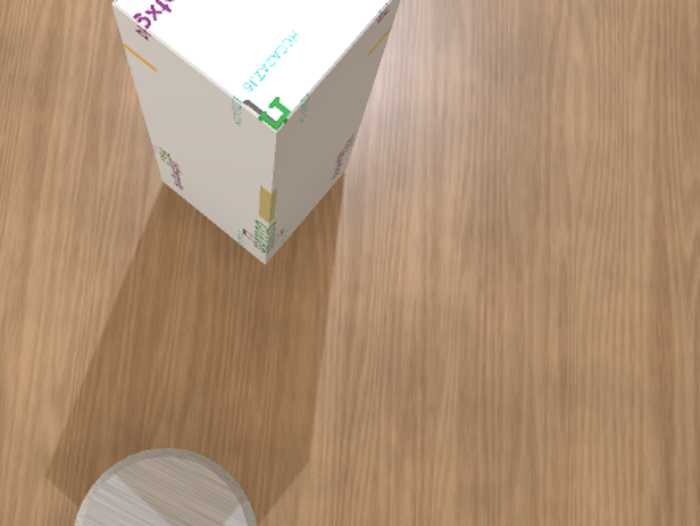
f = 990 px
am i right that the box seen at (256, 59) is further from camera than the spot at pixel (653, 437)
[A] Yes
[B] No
B

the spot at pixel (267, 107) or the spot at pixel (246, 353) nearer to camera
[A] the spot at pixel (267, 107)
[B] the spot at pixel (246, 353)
A

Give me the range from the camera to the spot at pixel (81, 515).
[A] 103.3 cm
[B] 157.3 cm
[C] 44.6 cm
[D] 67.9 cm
C

